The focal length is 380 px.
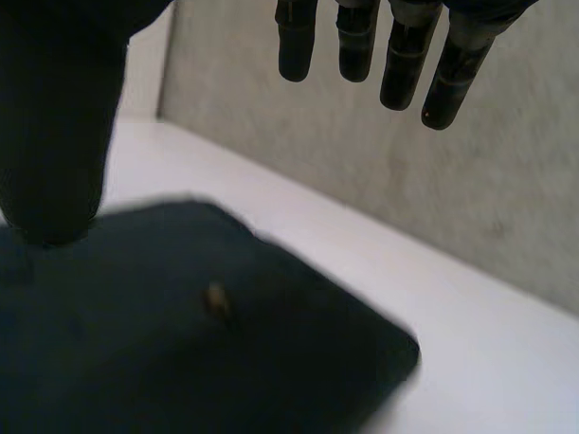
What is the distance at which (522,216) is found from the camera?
548 millimetres

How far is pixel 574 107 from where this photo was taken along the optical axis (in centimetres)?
49.4

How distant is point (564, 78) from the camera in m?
0.493

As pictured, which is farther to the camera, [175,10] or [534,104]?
[175,10]

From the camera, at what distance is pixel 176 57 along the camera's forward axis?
791 millimetres

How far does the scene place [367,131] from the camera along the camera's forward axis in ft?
2.063

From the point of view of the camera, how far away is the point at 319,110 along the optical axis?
2.169ft

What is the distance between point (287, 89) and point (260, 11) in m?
0.153

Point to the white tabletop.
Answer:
(475, 366)

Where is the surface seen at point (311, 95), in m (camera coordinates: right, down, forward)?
(0.039, -0.217, 0.664)

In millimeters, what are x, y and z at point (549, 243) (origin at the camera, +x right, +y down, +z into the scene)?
(372, 37, 539)

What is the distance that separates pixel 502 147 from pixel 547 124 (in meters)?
0.059

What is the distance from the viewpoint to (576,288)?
0.535 m

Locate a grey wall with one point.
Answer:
(361, 176)

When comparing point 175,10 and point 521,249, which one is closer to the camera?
point 521,249

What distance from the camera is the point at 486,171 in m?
0.558

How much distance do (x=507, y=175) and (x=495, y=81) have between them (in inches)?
5.38

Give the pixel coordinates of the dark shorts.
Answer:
(171, 366)

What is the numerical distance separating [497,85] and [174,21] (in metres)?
0.637
